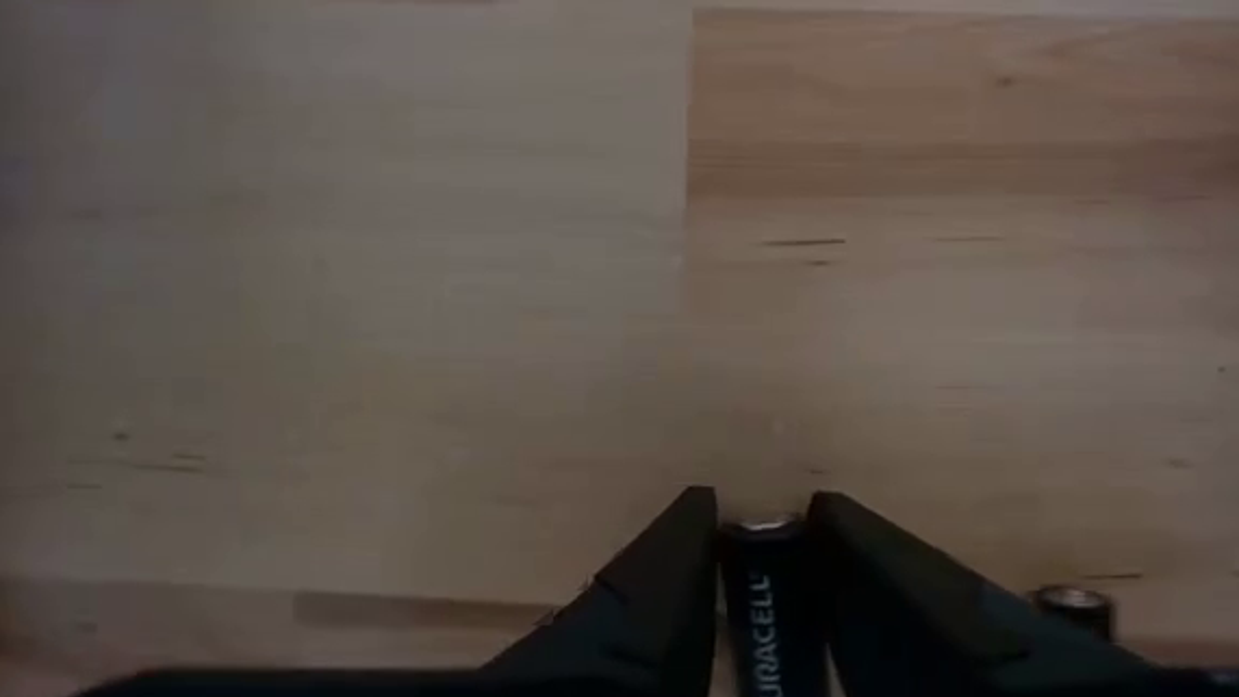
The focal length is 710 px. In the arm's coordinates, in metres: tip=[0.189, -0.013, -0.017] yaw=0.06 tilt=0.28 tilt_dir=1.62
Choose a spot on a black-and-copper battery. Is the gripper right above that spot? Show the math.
Black-and-copper battery: at (762, 639)
Going straight down, the gripper lands at: (761, 519)
Offset right in the image ≈ -0.001 m
Offset up in the image ≈ -0.011 m
Image right, in the arm's axes = (cos(yaw), sin(yaw)) = (cos(0.06), sin(0.06)) = (0.998, 0.060)
Image up, in the arm's axes = (-sin(yaw), cos(yaw)) = (-0.060, 0.998)
Move = offset right × image right + offset up × image up = -0.001 × (0.998, 0.060) + (-0.011) × (-0.060, 0.998) = (0.000, -0.011) m
New position = tip + move = (0.189, -0.013) + (0.000, -0.011) = (0.189, -0.024) m
Distance to move = √(0.000² + (-0.011)²) = 0.011 m
Lined up (within 0.02 m)? 0.011 < 0.02, so yes
